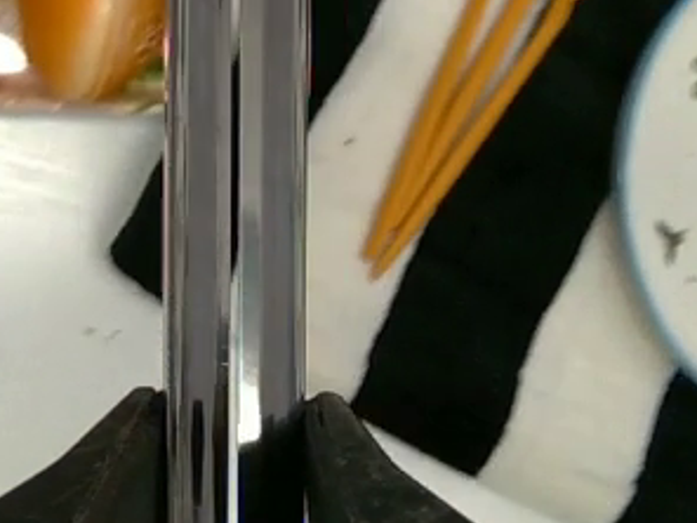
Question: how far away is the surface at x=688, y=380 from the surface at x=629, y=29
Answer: 0.142 metres

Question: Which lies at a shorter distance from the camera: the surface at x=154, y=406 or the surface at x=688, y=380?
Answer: the surface at x=154, y=406

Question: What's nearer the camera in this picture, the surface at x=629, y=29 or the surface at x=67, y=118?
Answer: the surface at x=67, y=118

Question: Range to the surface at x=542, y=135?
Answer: 0.363 metres

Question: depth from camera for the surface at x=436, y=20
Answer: 0.347 metres

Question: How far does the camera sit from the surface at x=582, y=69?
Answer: 0.366 metres

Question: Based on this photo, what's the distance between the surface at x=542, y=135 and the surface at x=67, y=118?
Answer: 0.178 metres

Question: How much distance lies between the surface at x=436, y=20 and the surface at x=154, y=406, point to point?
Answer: 0.250 metres

